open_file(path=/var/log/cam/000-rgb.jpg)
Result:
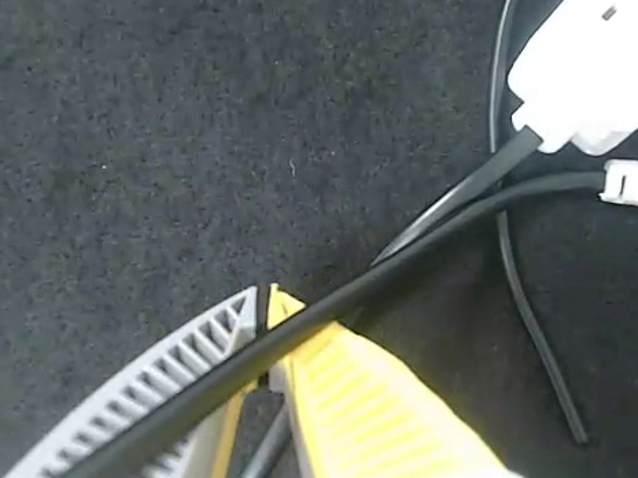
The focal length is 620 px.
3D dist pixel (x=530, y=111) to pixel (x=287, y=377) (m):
0.075
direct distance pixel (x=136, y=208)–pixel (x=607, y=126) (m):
0.105
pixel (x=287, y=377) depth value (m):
0.110
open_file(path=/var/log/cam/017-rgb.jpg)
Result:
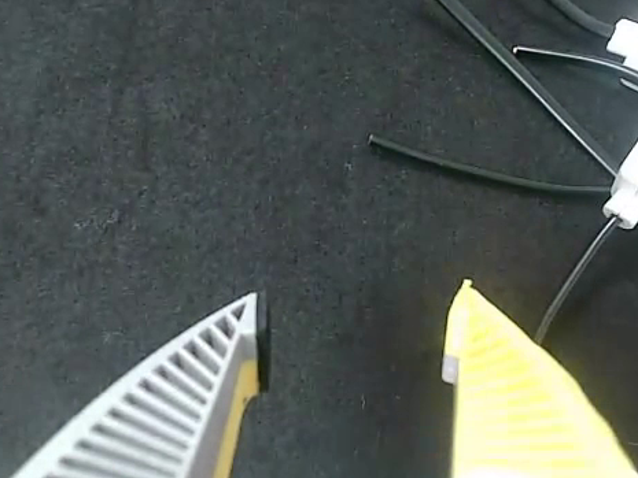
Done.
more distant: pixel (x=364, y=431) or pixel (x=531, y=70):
pixel (x=531, y=70)
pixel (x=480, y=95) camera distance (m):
0.213
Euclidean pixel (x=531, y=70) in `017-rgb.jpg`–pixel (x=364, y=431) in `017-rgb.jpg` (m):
0.134
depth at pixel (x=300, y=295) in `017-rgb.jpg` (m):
0.189
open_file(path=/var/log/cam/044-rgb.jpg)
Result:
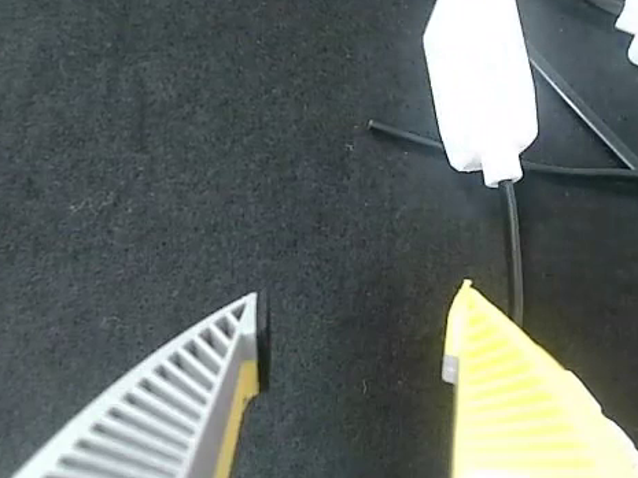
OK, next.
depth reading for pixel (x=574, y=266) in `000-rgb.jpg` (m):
0.140
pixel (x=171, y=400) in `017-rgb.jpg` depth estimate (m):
0.096
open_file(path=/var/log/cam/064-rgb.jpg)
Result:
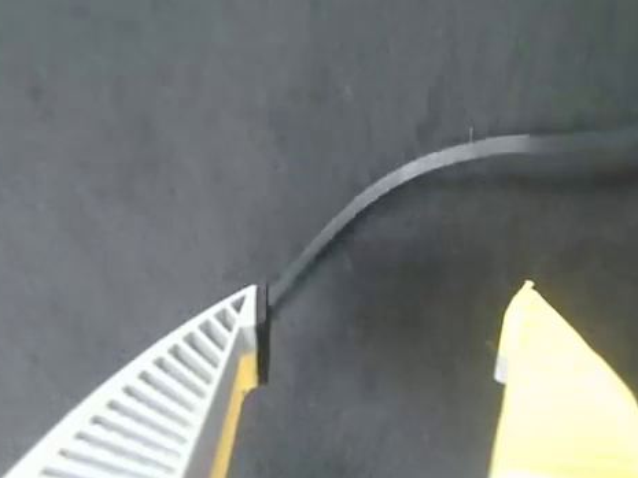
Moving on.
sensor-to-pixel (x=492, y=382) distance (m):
0.149
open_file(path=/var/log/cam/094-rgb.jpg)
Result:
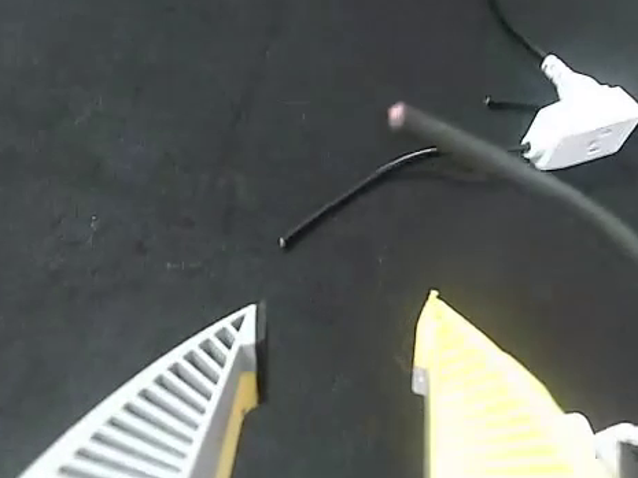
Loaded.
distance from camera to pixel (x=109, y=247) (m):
0.248
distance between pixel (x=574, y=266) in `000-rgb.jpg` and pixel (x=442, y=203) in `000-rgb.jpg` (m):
0.032
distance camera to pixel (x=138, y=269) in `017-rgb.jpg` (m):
0.189
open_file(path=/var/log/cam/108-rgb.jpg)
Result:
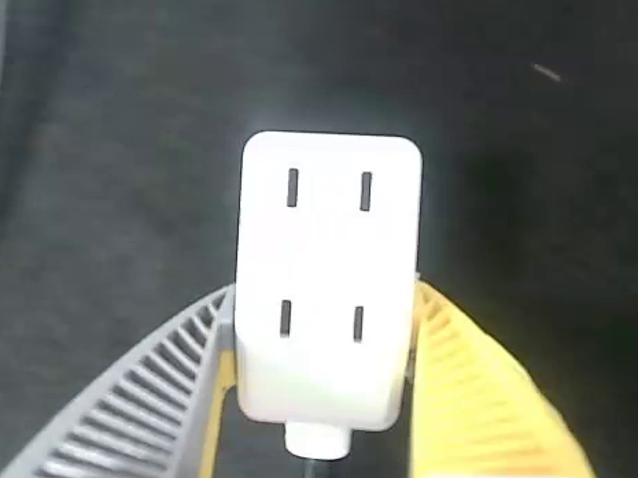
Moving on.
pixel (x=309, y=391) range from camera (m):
0.110
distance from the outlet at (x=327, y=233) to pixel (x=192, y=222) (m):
0.044
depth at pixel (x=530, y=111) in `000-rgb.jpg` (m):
0.132
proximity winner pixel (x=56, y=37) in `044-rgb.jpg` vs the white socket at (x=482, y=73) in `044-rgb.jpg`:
white socket at (x=482, y=73) in `044-rgb.jpg`
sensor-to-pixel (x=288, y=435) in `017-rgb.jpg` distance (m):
0.178
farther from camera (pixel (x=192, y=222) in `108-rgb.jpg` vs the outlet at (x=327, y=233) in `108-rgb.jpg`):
pixel (x=192, y=222) in `108-rgb.jpg`
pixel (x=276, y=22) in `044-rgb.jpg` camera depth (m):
0.209
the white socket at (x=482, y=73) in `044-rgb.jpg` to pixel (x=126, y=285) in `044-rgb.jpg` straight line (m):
0.118
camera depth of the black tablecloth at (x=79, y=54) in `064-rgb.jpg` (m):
0.142
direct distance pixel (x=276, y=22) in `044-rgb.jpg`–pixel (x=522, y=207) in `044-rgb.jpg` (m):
0.101
